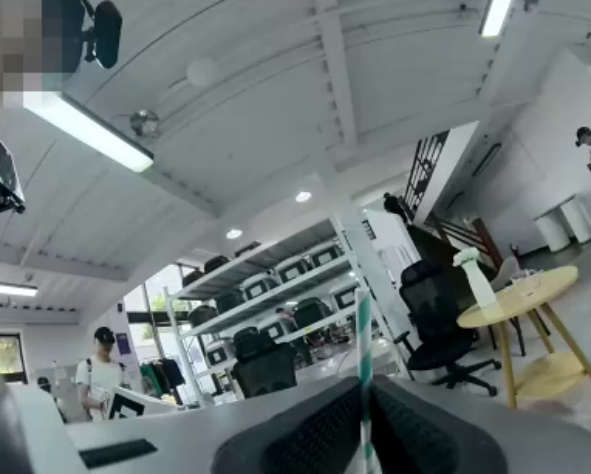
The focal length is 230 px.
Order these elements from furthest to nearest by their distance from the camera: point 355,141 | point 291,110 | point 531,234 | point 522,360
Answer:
1. point 531,234
2. point 355,141
3. point 291,110
4. point 522,360

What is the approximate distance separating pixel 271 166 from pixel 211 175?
72.6 centimetres

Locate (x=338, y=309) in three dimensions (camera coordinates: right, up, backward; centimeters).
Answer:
(37.0, -65.8, -204.9)

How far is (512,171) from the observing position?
3.448 m

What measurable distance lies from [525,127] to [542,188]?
1.199m

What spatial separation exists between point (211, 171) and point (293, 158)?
98.9cm

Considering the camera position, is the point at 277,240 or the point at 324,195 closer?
the point at 277,240

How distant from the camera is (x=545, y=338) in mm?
695

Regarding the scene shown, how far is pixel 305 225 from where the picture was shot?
2.225m

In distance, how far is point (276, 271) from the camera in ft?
7.625

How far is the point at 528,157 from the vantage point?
2902 mm

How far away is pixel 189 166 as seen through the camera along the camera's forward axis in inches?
100.37

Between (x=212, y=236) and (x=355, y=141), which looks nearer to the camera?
(x=355, y=141)

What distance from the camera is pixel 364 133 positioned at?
2873mm

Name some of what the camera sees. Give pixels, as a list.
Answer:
- green-and-white striped straw (364, 333)

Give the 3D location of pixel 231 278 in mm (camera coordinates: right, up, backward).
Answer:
(-725, -444, -2658)

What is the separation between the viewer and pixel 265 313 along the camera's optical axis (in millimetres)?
2767

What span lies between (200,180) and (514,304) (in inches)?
120.58
